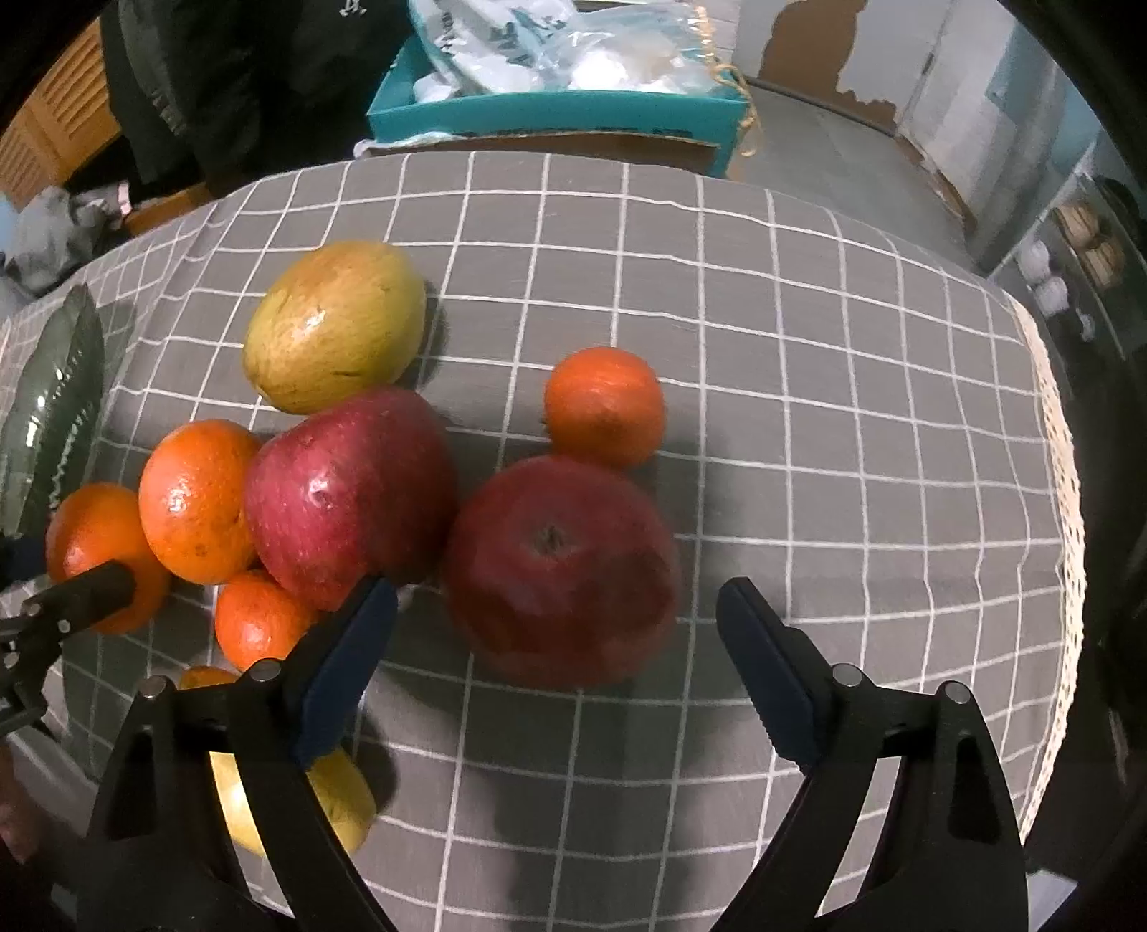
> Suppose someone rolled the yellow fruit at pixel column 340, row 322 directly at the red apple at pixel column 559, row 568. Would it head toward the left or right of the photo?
right
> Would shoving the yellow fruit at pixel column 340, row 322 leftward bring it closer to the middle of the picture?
no
